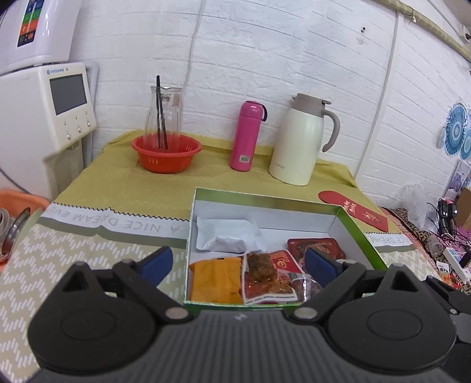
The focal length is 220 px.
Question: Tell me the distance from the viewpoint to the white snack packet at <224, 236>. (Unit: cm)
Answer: 32.1 centimeters or so.

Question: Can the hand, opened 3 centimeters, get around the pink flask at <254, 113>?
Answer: no

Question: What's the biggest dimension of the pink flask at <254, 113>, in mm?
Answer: 202 millimeters or so.

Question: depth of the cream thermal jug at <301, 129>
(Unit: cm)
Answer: 56.3 centimeters, roughly.

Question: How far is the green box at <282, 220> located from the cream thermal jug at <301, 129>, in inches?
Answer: Around 11.6 inches, point to point.

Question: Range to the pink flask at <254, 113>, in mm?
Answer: Looks like 561 millimeters.

